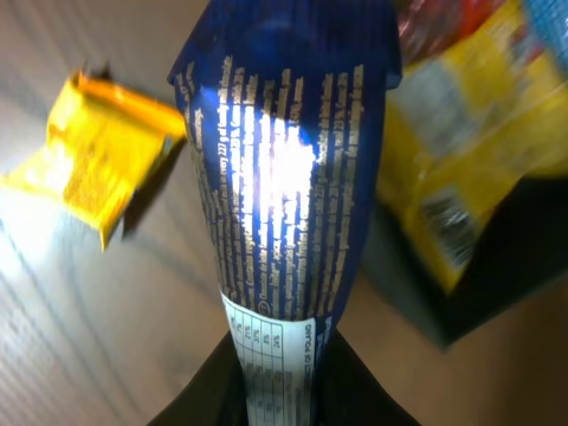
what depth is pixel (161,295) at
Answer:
About 8.7in.
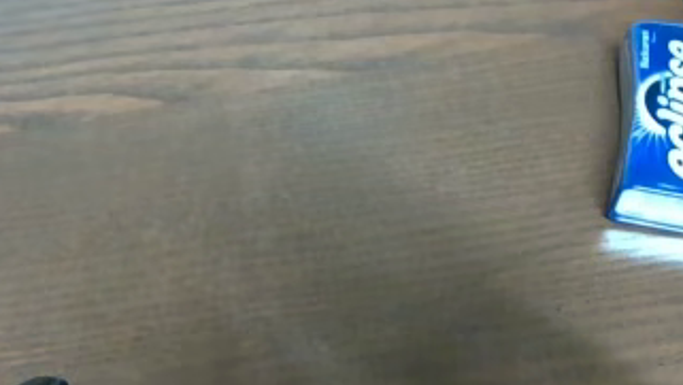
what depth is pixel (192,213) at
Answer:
About 9.8in.
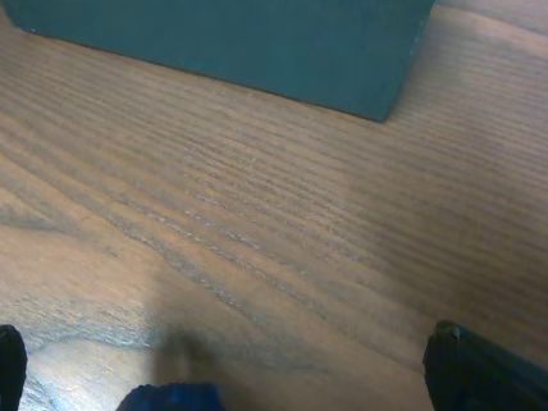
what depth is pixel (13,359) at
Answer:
About 3.3in.
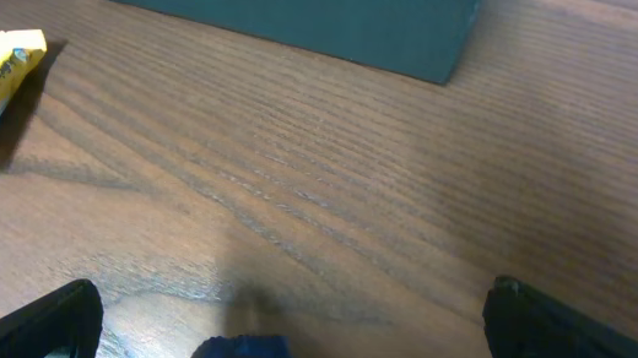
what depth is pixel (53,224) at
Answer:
About 6.2in.
